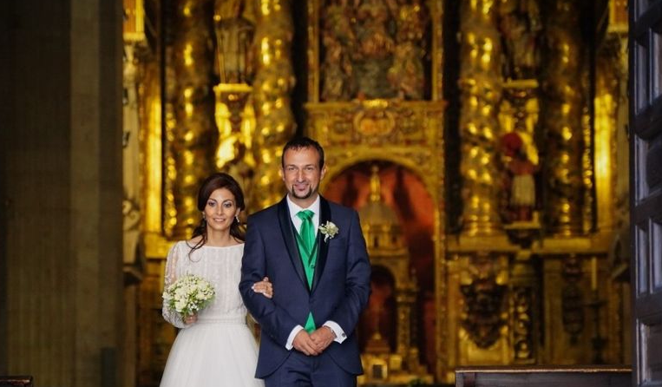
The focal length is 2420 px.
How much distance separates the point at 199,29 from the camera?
38.9m

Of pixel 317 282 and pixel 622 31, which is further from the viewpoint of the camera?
pixel 622 31

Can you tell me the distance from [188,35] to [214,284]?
2556 cm

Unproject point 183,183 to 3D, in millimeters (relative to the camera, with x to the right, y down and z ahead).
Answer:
(-2348, -159, 38561)

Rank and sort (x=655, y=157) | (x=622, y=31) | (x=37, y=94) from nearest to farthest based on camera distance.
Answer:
(x=655, y=157)
(x=37, y=94)
(x=622, y=31)

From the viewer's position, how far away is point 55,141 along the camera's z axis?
23.1 meters

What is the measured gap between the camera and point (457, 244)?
1476 inches

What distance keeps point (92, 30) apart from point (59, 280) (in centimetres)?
278

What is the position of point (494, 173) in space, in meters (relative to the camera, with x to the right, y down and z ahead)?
(2.55, -0.32, 37.86)

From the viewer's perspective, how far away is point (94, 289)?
2373cm

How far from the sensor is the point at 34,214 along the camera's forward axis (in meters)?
22.9

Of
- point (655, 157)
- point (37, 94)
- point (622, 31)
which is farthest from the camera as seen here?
point (622, 31)

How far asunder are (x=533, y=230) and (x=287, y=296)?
1014 inches

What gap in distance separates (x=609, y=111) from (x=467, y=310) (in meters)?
3.96

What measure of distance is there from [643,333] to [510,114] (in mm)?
27158

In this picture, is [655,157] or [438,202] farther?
[438,202]

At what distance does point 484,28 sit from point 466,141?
5.93ft

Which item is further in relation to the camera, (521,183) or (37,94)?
(521,183)

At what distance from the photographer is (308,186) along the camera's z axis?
12.5 meters

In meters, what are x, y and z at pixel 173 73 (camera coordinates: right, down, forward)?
(-2.52, -1.92, 38.70)

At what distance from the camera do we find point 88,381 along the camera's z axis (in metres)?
23.3

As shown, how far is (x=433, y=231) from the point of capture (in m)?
37.7

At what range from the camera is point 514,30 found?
1521 inches
